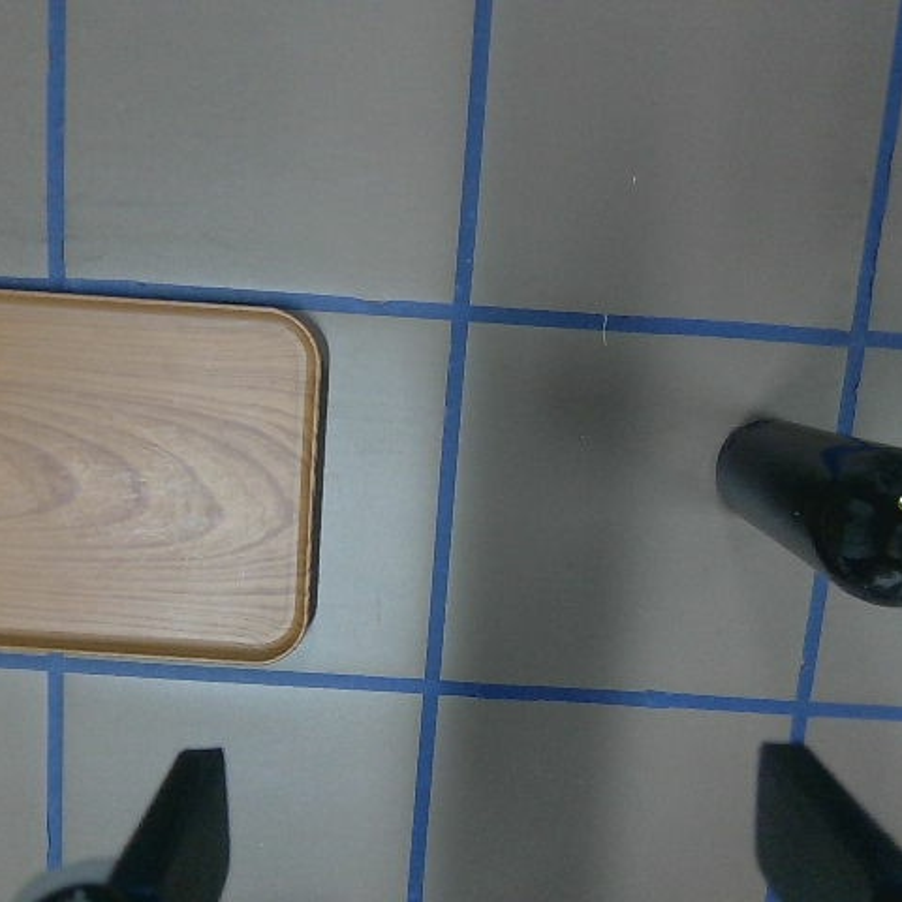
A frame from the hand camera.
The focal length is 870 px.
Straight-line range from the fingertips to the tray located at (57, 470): 444mm.
